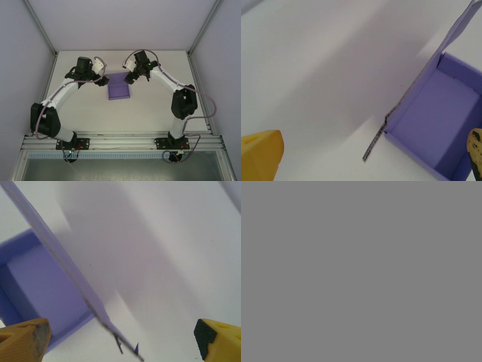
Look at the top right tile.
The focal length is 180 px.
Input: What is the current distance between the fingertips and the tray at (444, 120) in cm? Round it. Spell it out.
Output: twenty-one centimetres
